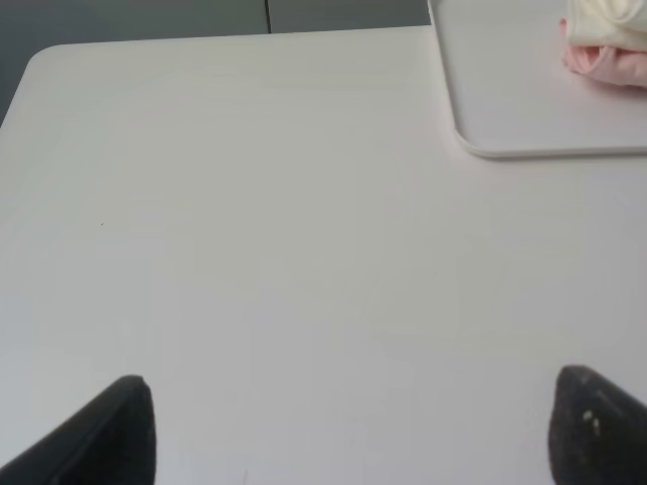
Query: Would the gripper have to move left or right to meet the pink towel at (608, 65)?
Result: Right
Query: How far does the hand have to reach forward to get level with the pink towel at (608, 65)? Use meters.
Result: Roughly 0.387 meters
